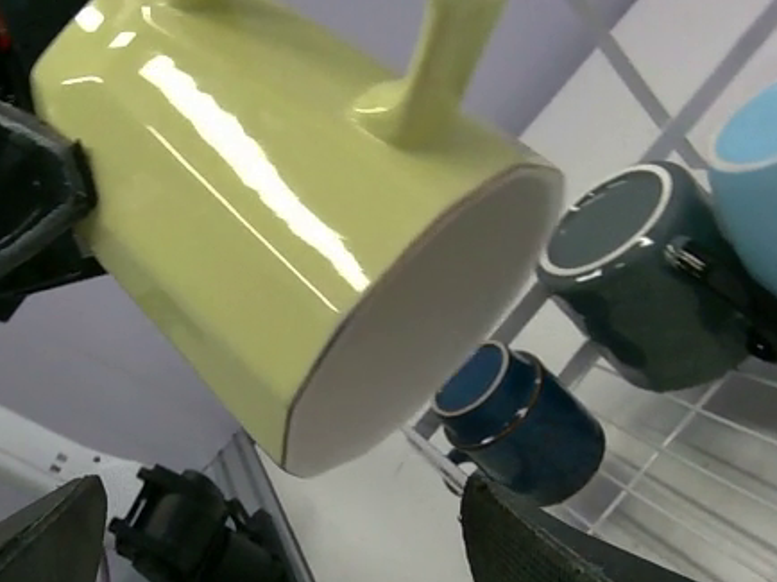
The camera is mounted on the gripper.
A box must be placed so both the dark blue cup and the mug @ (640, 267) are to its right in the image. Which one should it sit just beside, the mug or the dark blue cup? the dark blue cup
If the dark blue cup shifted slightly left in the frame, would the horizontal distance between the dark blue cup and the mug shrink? no
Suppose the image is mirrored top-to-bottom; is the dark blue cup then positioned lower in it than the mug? no
